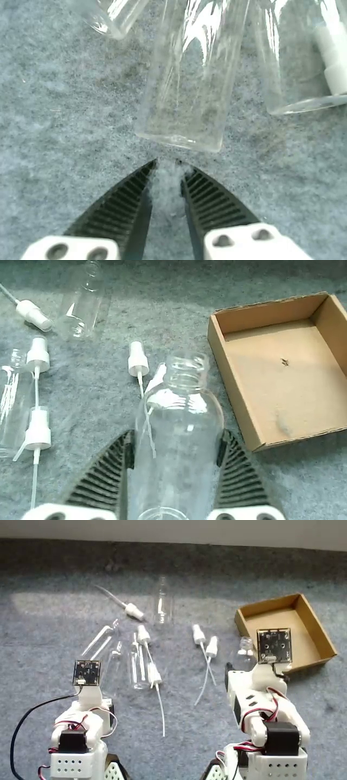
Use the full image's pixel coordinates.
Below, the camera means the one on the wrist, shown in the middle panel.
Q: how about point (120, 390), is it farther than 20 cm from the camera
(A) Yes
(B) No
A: (A) Yes
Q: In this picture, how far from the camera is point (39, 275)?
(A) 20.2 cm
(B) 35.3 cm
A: (B) 35.3 cm
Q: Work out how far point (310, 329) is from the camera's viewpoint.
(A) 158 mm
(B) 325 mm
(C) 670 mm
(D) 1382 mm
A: (B) 325 mm
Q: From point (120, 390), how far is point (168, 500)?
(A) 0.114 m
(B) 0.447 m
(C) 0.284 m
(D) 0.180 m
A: (D) 0.180 m
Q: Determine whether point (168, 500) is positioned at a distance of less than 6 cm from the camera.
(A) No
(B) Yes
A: (A) No
